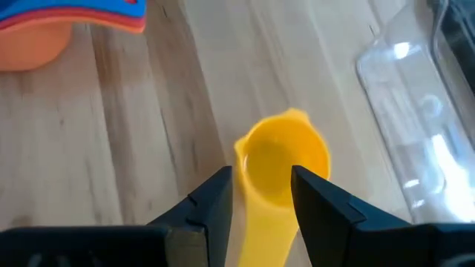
### What is the current distance between the fingertips and the yellow measuring cup (cm)? Tell me briefly.
The gap from the gripper tips to the yellow measuring cup is around 11.4 cm.

